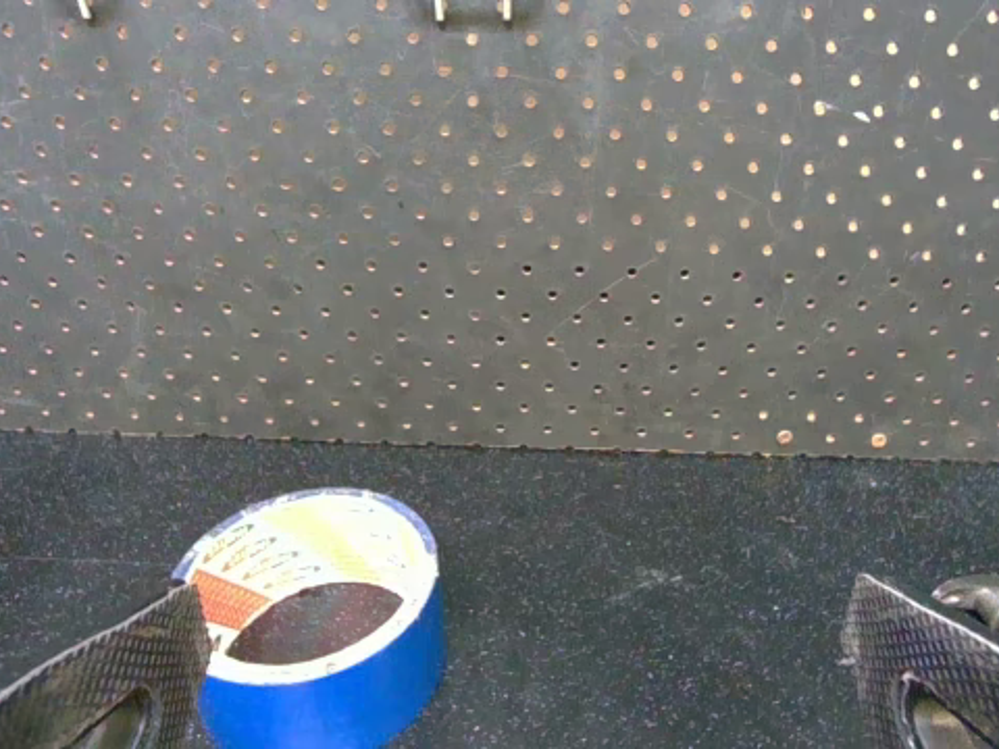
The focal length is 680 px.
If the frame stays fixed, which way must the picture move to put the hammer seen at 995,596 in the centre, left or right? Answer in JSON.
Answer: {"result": "left"}
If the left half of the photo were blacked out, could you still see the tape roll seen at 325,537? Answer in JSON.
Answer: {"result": "no"}
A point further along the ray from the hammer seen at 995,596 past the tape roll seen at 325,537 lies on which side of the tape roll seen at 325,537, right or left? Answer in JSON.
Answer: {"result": "left"}
